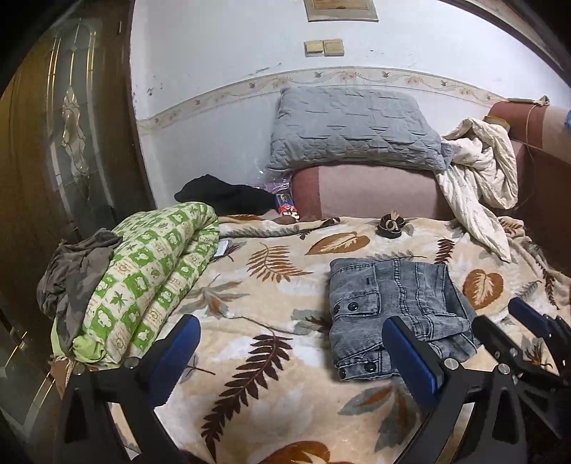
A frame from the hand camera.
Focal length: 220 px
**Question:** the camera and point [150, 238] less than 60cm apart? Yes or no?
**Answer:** Yes

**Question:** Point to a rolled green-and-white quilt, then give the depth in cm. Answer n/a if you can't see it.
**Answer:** [142, 278], 29.9cm

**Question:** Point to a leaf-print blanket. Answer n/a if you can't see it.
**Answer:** [271, 357]

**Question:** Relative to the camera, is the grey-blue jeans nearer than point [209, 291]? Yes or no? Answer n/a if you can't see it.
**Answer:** Yes

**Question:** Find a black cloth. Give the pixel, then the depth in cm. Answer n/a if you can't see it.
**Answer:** [225, 194], 71.4cm

